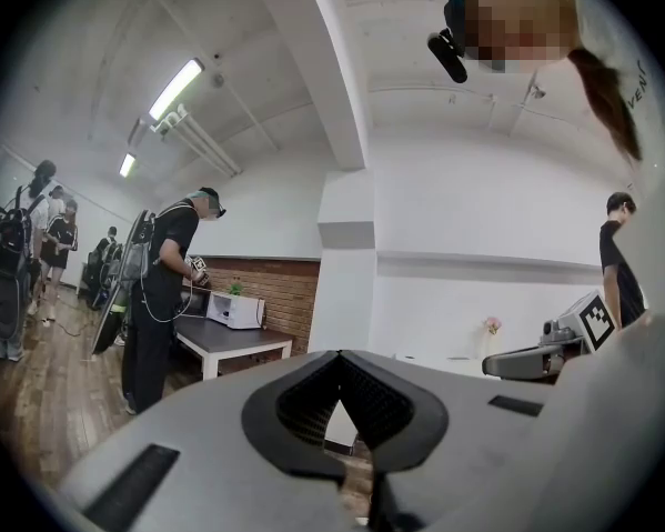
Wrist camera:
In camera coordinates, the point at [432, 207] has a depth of 115 centimetres.
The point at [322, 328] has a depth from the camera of 115 centimetres.
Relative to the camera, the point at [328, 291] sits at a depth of 121 centimetres.
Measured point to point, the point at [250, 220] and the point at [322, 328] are 148 centimetres apart.
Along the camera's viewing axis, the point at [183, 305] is 112 centimetres out.
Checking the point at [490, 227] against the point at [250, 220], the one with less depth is the point at [490, 227].
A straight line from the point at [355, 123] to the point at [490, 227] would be 123 centimetres long.
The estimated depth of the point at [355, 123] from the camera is 90 centimetres.
